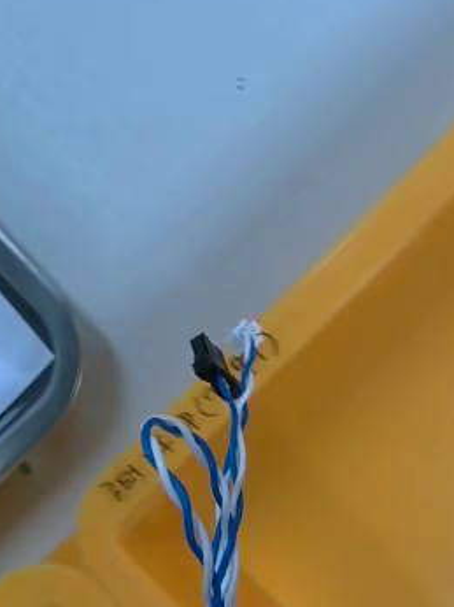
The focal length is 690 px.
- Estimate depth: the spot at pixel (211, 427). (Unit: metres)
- 0.230 metres
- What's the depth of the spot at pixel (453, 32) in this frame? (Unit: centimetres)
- 29.0 centimetres
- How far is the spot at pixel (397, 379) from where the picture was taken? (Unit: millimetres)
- 288 millimetres
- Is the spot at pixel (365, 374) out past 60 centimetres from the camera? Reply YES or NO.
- NO
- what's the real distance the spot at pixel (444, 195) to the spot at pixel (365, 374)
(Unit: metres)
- 0.092 metres
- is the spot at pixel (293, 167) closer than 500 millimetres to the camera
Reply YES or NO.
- YES
